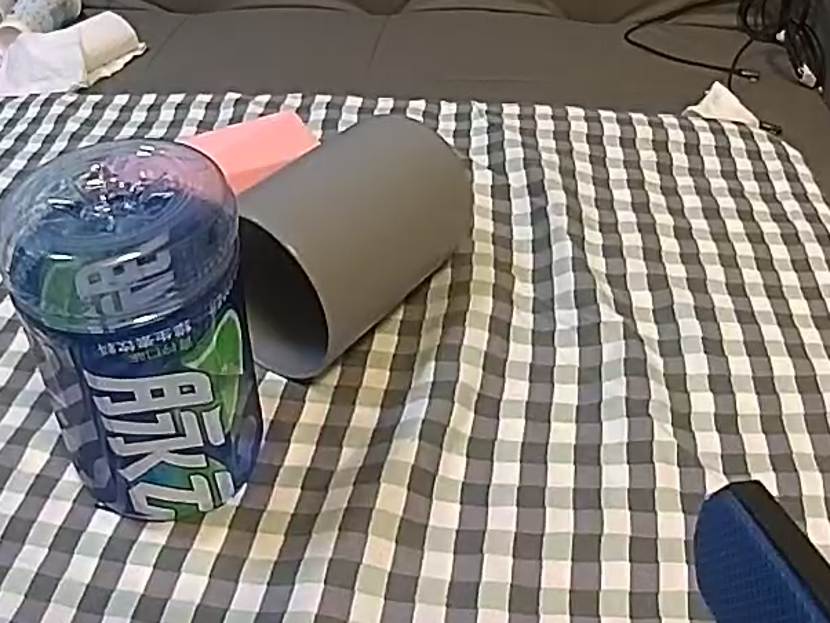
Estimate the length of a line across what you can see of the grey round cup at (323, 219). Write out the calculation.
Physical size ≈ 6.6 cm
Opposite edges: (280, 169), (398, 304)
Apparent size = √((398 - 280)² + (304 - 169)²) = 179 px
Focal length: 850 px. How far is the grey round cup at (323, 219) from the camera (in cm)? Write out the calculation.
Depth = focal length · physical size / apparent size = 850 · 6.6 / 179 = 31.3 cm
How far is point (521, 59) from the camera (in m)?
1.019
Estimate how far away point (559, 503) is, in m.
0.265
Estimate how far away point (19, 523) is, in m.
0.264
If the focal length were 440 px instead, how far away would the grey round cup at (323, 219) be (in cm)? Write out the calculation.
Depth = focal length · physical size / apparent size = 440 · 6.6 / 179 = 16.2 cm
